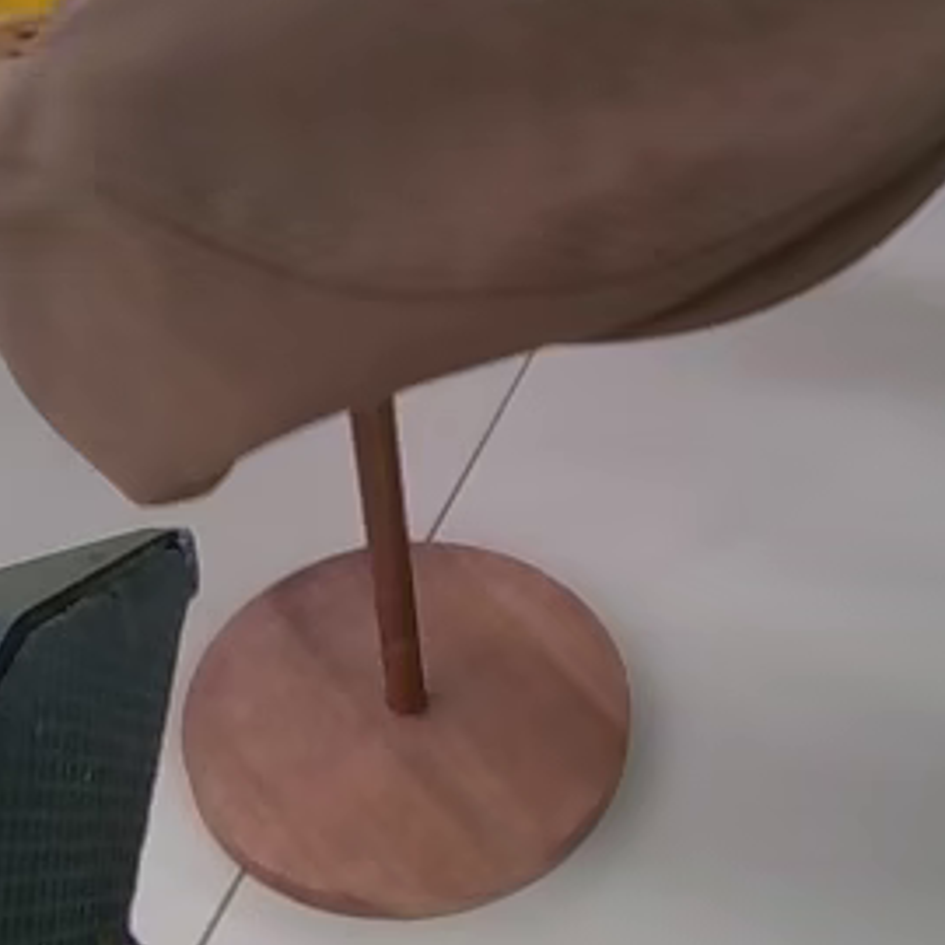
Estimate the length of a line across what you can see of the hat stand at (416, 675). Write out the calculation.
Actual span ≈ 13.1 cm
Opposite edges: (230, 853), (529, 569)
Apparent span = sqrt((529 - 230)^2 + (853 - 569)^2) = 412 px
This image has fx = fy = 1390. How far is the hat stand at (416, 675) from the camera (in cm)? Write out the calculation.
Distance from the camera = focal length * actual span / apparent span = 1390 * 13.1 / 412 = 44.2 cm
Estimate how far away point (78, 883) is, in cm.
8.0
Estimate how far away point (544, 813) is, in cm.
39.4
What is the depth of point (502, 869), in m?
0.382
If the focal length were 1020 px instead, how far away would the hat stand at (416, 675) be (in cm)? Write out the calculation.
Distance from the camera = focal length * actual span / apparent span = 1020 * 13.1 / 412 = 32.4 cm
